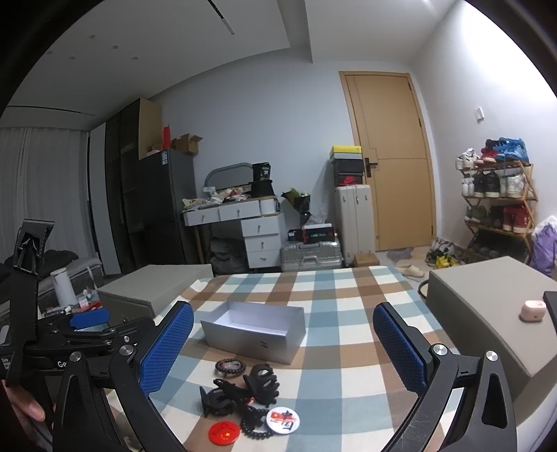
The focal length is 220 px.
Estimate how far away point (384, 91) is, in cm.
183.4
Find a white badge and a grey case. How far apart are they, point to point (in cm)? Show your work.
White badge: at (283, 419), depth ≈ 19.8 cm
Grey case: at (298, 256), depth ≈ 164.5 cm
Offset across the image ≈ 14.9 cm
Depth offset = 164.5 - 19.8 = 144.7 cm
Straight-line distance = sqrt(offset across the image^2 + depth offset^2) = sqrt(14.9^2 + 144.7^2) = 145.5 cm
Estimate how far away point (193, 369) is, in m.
0.314
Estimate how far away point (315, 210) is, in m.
2.258
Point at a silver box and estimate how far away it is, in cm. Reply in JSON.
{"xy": [279, 342], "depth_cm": 31.2}
